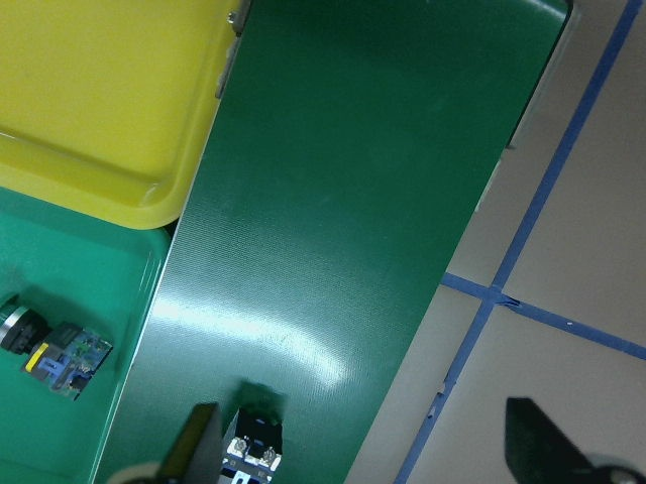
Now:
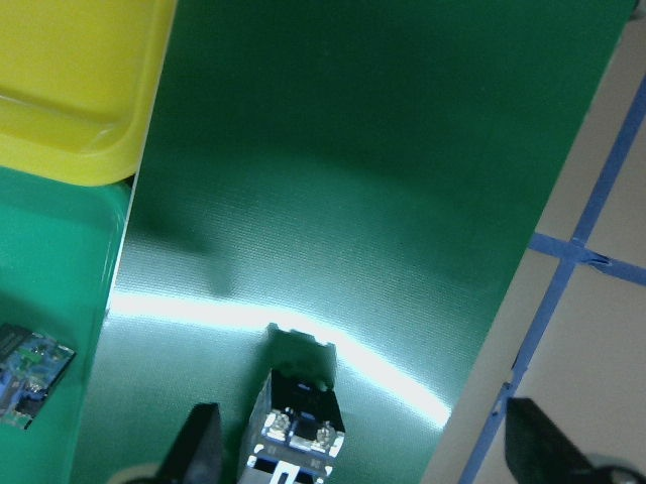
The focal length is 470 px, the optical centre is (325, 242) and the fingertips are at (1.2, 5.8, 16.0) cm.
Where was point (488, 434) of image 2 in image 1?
[423, 433]
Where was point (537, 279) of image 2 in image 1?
[464, 314]
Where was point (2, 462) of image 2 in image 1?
[50, 426]
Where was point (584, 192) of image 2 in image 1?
[503, 247]
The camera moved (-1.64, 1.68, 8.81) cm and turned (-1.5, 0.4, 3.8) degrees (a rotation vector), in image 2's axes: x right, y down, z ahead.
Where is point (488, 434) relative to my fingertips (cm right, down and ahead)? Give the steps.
Same point in image 1: (423, 433)
Lens distortion: small
Without the rotation = (423, 433) rotated by (1.5, -0.4, -3.8) degrees = (431, 412)
Disparity in x = 431 - 488 = -57 px
Pixels from centre = 431 - 325 = 106 px
Depth = (focal length * move right - pixels from centre * move ahead) / disparity = (470 * (-1.64) - 106 * 8.81) / (-57) = (-770.8 - 933.86) / (-57) = -1704.66 / (-57) = 29.9 cm
Right of the camera = (x - centre x) * depth / focal length = (488 - 325) * 29.9 / 470 = 10.4 cm
Down from the camera = (y - centre y) * depth / focal length = (434 - 242) * 29.9 / 470 = 12.2 cm
Offset = (right, down, depth) - fingertips = (10.4, 12.2, 29.9) - (1.2, 5.8, 16.0) = (9.2, 6.4, 13.9) cm
Would closing now pinch that exact spot? no
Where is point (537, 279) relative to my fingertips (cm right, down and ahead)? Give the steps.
Same point in image 1: (464, 314)
Lens distortion: small
Without the rotation = (464, 314) rotated by (1.5, -0.4, -3.8) degrees = (464, 292)
Disparity in x = 464 - 537 = -73 px
Pixels from centre = 464 - 325 = 139 px
Depth = (focal length * move right - pixels from centre * move ahead) / disparity = (470 * (-1.64) - 139 * 8.81) / (-73) = (-770.8 - 1224.59) / (-73) = -1995.39 / (-73) = 27.3 cm
Right of the camera = (x - centre x) * depth / focal length = (537 - 325) * 27.3 / 470 = 12.3 cm
Down from the camera = (y - centre y) * depth / focal length = (279 - 242) * 27.3 / 470 = 2.1 cm
Offset = (right, down, depth) - fingertips = (12.3, 2.1, 27.3) - (1.2, 5.8, 16.0) = (11.1, -3.7, 11.3) cm
Would closing now pinch that exact spot? no
